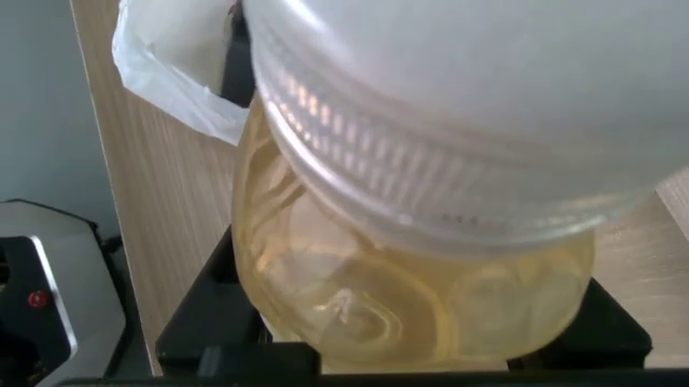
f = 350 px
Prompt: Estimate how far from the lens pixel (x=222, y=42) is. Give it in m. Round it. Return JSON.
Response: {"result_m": 0.43}

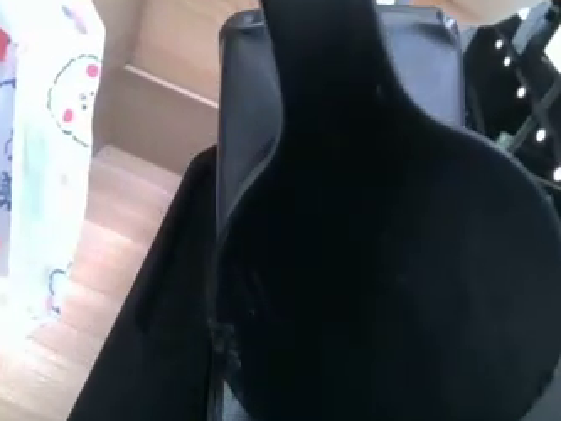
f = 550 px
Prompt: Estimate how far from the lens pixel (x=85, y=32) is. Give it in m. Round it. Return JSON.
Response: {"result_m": 0.42}

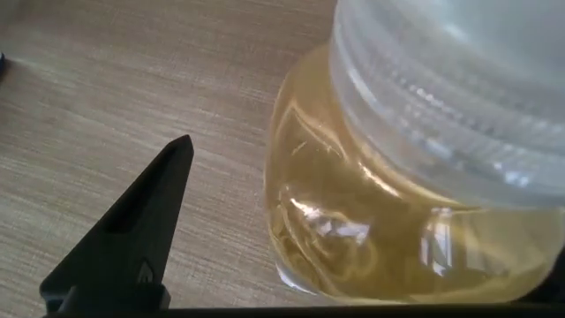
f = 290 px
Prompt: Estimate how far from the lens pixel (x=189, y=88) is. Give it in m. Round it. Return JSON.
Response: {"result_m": 0.21}

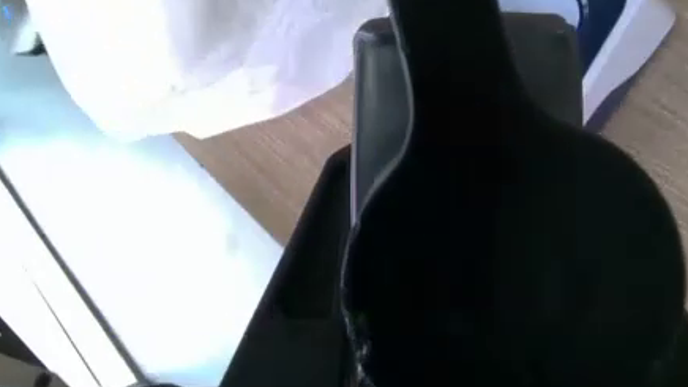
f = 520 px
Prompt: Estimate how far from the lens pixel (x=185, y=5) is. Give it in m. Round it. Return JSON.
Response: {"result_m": 0.36}

